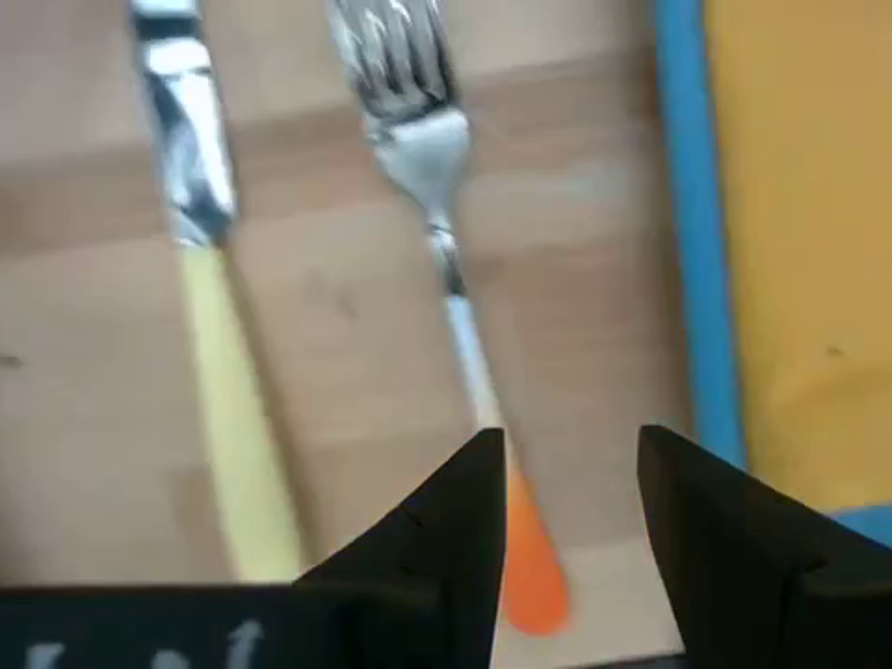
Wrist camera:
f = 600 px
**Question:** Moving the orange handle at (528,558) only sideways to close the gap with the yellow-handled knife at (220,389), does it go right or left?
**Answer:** Left

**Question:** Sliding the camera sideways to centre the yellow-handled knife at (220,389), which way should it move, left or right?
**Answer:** Left

